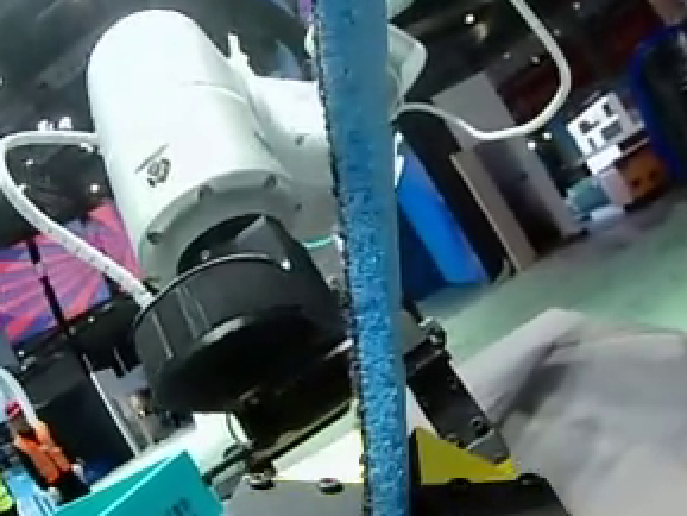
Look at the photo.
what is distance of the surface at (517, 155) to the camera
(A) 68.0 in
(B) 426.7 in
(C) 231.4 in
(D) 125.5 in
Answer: (C) 231.4 in
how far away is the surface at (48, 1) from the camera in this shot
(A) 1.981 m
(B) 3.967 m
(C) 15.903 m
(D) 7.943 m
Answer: (B) 3.967 m
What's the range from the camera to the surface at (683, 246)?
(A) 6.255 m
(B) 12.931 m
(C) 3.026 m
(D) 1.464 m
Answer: (C) 3.026 m
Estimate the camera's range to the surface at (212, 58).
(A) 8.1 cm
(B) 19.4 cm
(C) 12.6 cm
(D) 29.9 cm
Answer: (D) 29.9 cm
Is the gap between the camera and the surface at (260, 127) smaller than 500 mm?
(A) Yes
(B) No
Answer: (A) Yes
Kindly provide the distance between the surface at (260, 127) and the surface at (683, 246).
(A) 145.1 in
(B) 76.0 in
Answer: (A) 145.1 in
